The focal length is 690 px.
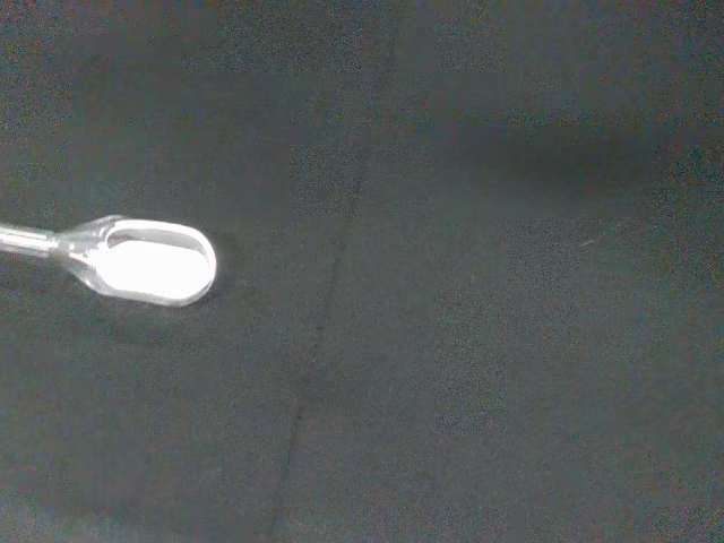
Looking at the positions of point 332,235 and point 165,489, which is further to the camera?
point 332,235

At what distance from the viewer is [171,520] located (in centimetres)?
27.6

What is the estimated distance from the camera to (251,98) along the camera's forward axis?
1.206 feet

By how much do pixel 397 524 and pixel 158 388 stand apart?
0.378ft

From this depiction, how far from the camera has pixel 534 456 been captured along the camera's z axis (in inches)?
11.65

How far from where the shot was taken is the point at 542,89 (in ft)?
1.259

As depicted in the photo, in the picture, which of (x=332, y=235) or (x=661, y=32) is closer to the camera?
(x=332, y=235)

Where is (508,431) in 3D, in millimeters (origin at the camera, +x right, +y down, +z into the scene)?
(62, 69, 300)

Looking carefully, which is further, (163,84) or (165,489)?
(163,84)

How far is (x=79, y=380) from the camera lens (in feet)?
0.975

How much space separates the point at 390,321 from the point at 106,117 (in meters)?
0.181

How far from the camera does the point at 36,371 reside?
0.298 m

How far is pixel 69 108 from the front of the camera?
0.357 metres

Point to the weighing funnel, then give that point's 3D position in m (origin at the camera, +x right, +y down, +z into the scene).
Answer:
[141,260], at (-0.101, -0.005, 0.315)

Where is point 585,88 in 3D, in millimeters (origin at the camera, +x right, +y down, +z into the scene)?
(122, -102, 386)

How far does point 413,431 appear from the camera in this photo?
297mm

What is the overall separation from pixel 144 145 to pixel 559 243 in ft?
0.700
